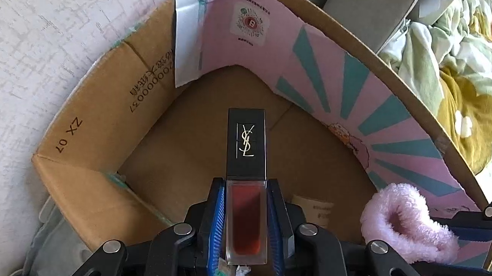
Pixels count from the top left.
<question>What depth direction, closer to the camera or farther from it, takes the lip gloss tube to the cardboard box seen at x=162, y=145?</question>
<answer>farther</answer>
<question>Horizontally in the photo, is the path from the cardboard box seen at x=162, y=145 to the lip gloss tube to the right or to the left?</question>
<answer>right</answer>
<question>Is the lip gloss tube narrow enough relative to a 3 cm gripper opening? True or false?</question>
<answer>true</answer>
